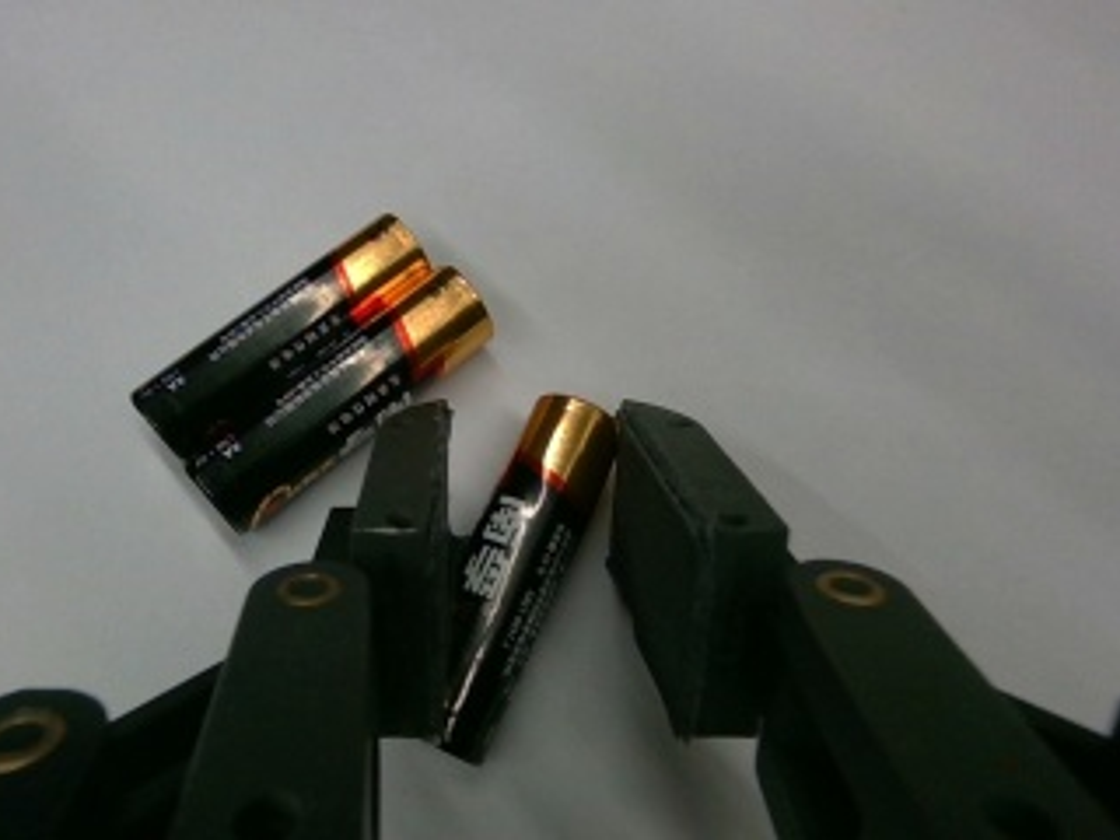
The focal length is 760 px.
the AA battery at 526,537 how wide 1.4 cm
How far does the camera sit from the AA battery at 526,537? 10.5 cm
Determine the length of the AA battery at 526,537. 4.8 cm
